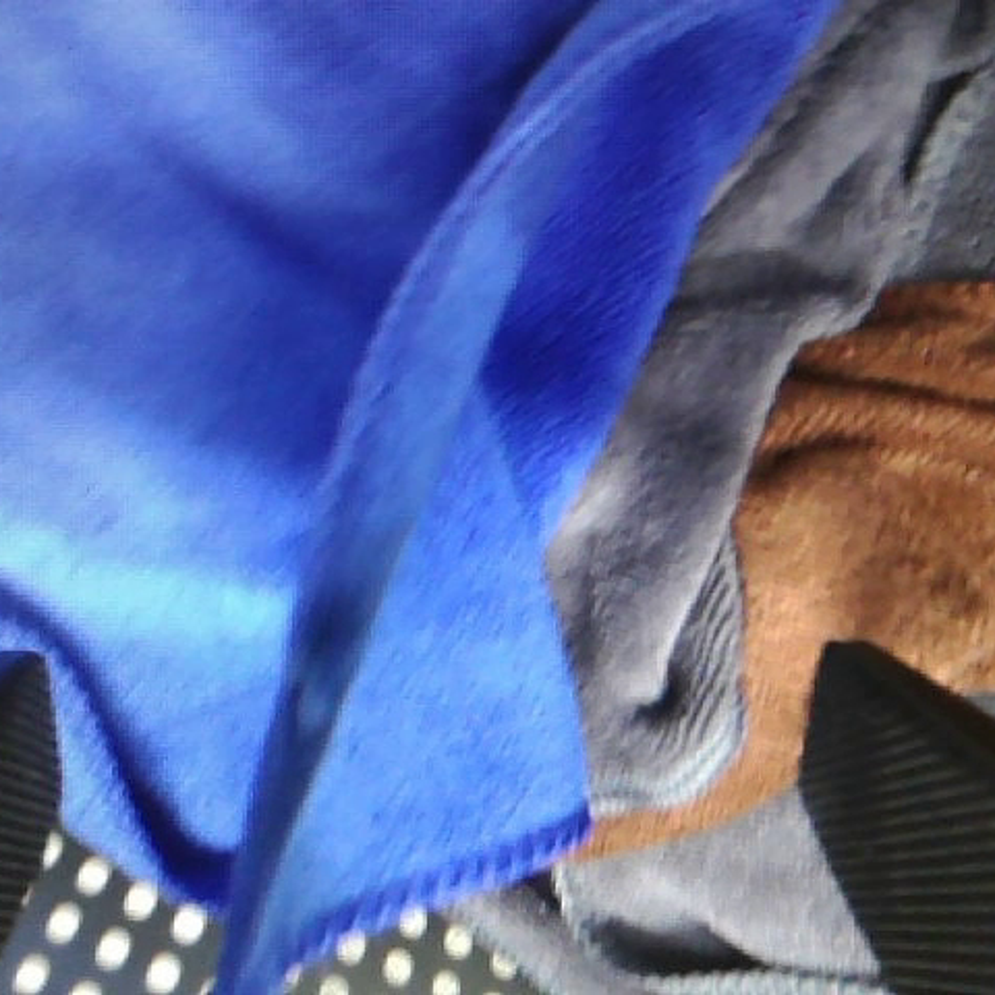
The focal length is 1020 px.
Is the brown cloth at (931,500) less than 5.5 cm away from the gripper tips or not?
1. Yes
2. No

2

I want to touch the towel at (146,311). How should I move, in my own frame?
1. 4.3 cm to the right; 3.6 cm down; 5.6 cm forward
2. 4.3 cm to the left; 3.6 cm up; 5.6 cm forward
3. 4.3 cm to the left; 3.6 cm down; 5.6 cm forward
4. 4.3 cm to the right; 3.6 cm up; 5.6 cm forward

2

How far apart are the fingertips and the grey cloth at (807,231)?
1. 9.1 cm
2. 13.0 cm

1

